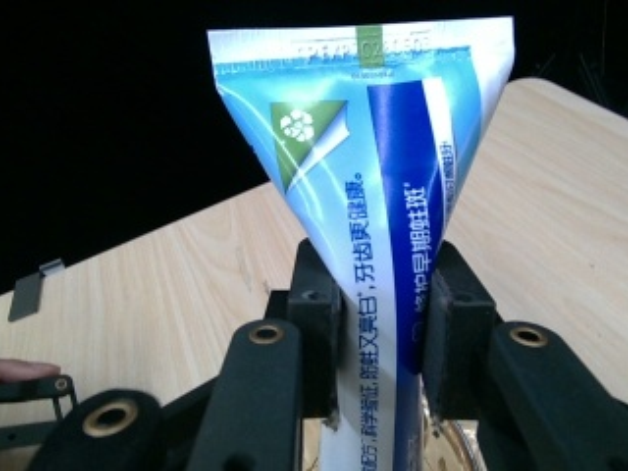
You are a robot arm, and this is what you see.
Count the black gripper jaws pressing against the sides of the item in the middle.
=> There are two black gripper jaws pressing against it.
Please report how much more distance separates the camera from the surface at x=8, y=236 than from the surface at x=613, y=336.
=> 0.744 m
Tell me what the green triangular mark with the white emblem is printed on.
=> The green triangular mark is on the upper left part of the blue and white tube.
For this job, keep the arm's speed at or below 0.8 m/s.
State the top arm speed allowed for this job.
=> 0.8 m/s
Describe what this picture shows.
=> A black gripper holds a blue and white tube with Chinese writing upright in front of a light wooden tabletop, with a dark background behind.
